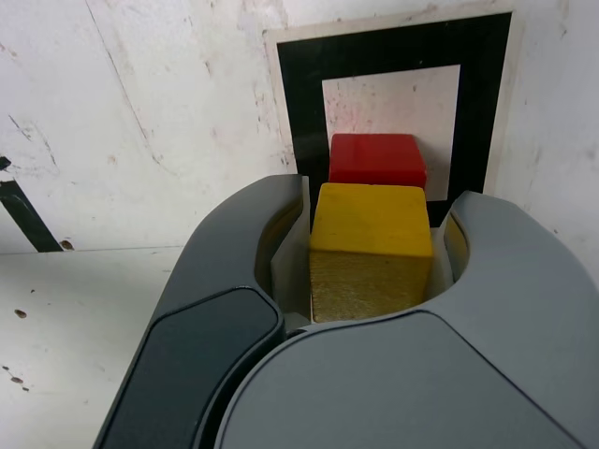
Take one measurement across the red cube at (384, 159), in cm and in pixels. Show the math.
True size ≈ 4.0 cm
Opposite edges: (330, 155), (425, 163)
Size in pixels = √((425 − 330)² + (163 − 155)²) = 95 px
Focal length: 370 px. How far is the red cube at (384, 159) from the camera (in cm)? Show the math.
Depth = focal length × true size ÷ size in pixels = 370 × 4.0 ÷ 95 = 15.6 cm
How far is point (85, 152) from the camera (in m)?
0.20
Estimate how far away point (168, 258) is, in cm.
24.4
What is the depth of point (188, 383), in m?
0.06
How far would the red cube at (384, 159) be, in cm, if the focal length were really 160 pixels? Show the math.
Depth = focal length × true size ÷ size in pixels = 160 × 4.0 ÷ 95 = 6.7 cm
